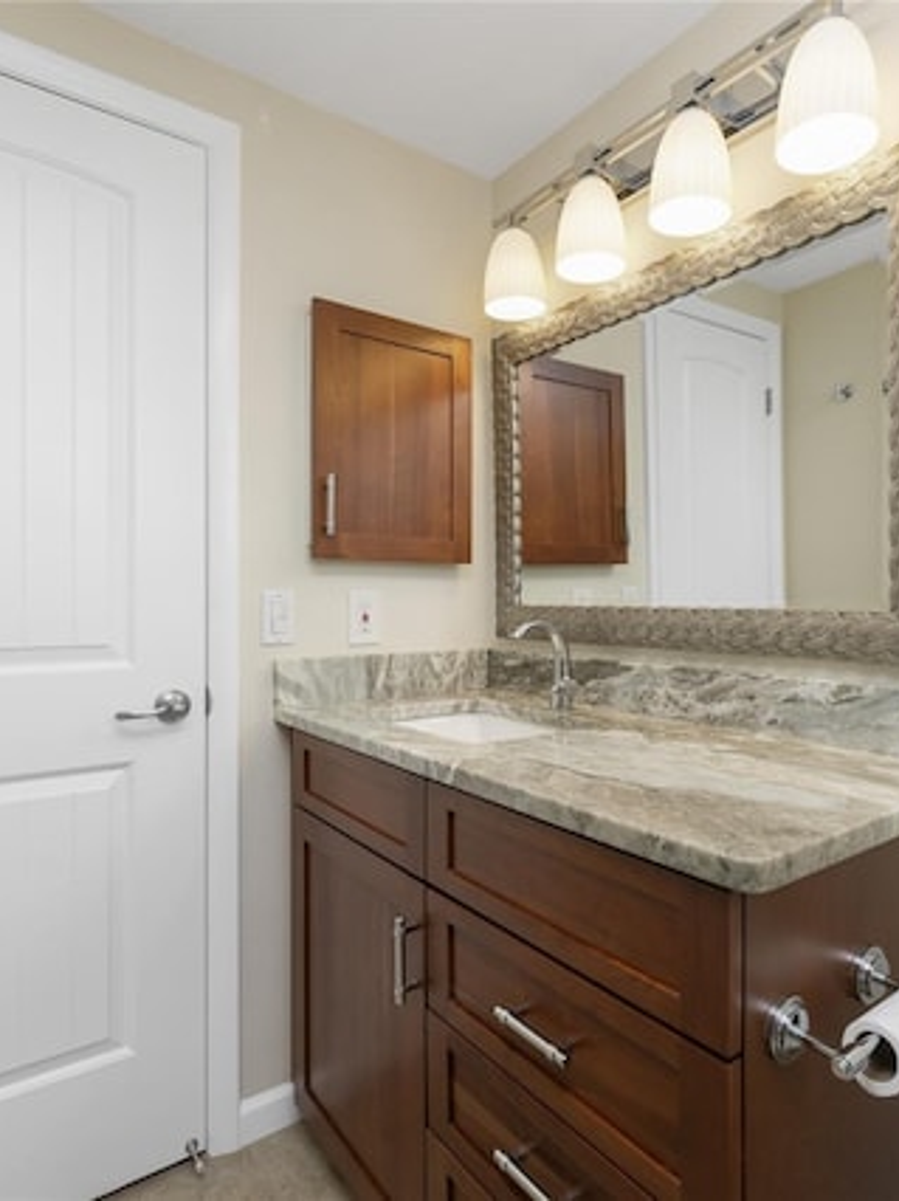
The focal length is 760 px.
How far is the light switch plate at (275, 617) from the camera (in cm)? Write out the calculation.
Endpoints: (278, 589), (277, 646)
Real span ≈ 12.5 cm
Span in the image = √((278 - 277)² + (646 - 589)²) = 57 px
Depth = focal length × real span / span in the image = 760 × 12.5 / 57 = 166.7 cm
